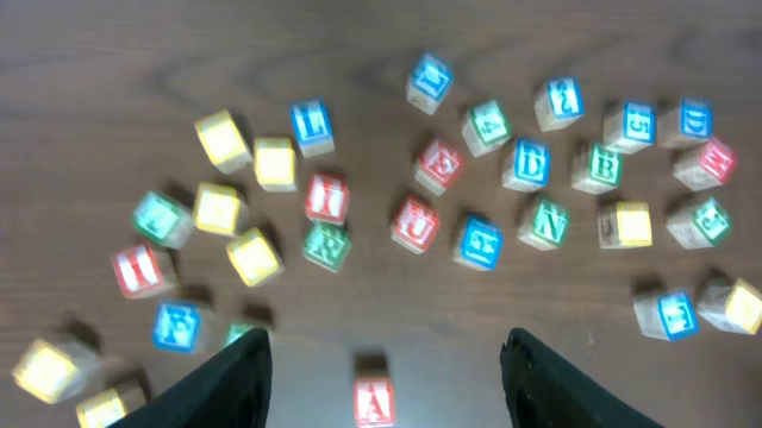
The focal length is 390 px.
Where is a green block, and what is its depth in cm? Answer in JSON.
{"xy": [326, 243], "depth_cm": 31.6}
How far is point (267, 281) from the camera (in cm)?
33.5
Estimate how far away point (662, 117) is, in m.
0.38
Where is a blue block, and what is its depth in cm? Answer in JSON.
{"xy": [179, 315], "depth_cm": 29.5}
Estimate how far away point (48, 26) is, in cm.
35.9
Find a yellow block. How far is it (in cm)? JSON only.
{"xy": [253, 256], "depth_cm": 30.8}
